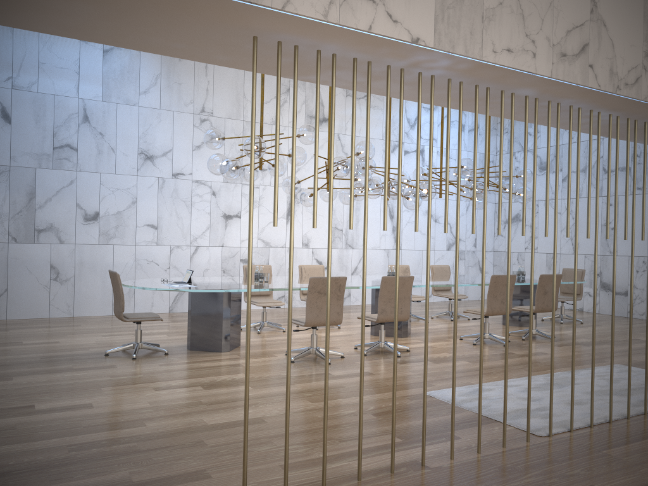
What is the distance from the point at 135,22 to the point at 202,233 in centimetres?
800

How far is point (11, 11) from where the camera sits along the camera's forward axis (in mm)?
2787

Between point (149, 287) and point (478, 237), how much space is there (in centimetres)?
1000

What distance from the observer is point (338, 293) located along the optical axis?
21.4 feet

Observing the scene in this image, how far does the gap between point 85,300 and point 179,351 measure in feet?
12.0

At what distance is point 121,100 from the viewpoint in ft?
32.7

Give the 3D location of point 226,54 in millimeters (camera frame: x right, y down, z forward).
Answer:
(-583, -1130, 3368)

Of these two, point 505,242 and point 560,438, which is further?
point 505,242

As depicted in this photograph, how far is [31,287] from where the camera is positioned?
9.29 meters

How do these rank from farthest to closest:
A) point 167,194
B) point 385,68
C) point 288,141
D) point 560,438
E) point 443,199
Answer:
point 443,199 > point 288,141 > point 167,194 > point 560,438 > point 385,68

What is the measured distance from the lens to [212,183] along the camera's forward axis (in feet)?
35.4

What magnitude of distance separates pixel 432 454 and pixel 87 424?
8.21 feet

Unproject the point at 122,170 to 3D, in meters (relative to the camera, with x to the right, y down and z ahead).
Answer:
(-3.58, -1.29, 9.98)

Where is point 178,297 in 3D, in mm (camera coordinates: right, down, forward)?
(-2730, 1013, 10502)

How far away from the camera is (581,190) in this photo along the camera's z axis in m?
12.4

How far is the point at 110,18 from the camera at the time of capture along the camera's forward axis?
285cm

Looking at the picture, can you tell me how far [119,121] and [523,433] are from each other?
849 cm

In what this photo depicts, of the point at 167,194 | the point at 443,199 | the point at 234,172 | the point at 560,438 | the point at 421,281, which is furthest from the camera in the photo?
the point at 443,199

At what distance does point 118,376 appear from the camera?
558 cm

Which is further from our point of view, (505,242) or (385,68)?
(505,242)

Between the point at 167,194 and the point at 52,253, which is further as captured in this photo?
the point at 167,194

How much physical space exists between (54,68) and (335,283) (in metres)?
6.47

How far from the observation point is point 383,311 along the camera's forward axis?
6888 millimetres
